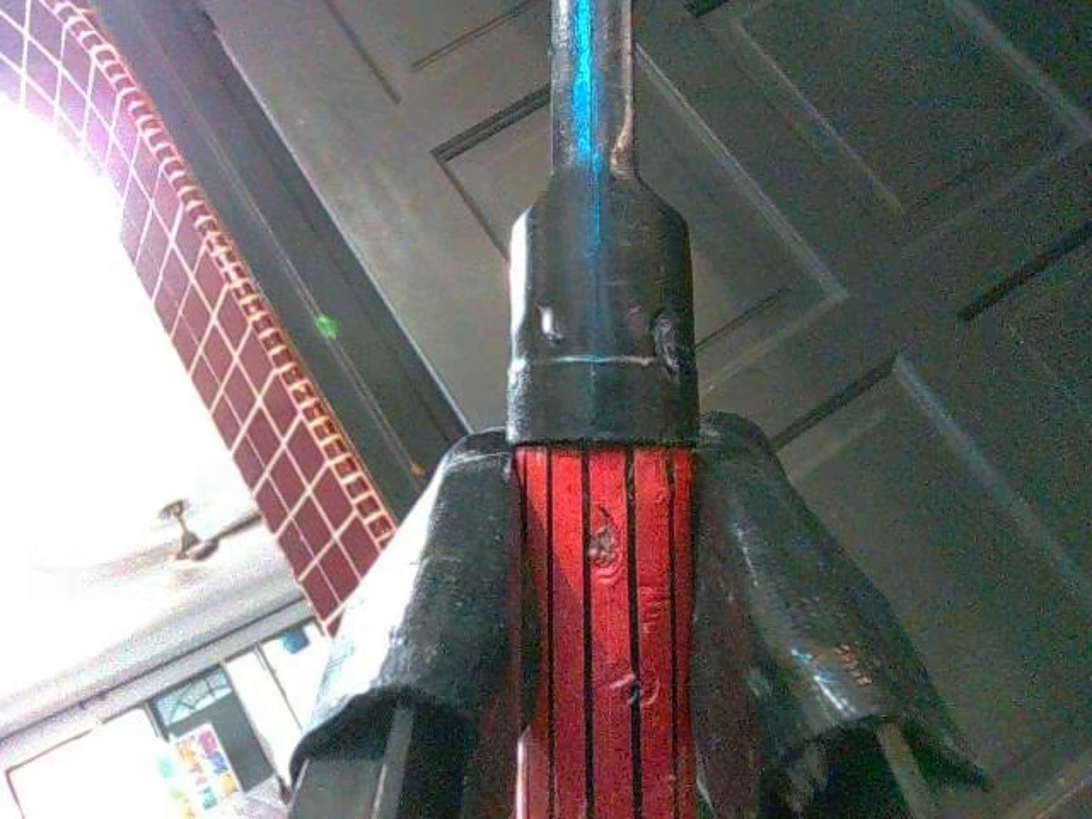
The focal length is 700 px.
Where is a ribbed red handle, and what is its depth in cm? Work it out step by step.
Location: (608, 743)
Edges: (541, 633), (688, 633)
Size in pixels = 688 - 541 = 147 px
True size: about 1.6 cm
Depth = focal length * true size / size in pixels = 700 * 1.6 / 147 = 7.6 cm
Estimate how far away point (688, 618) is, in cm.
7.7
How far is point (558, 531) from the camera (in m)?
0.078
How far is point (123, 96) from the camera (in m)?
0.644
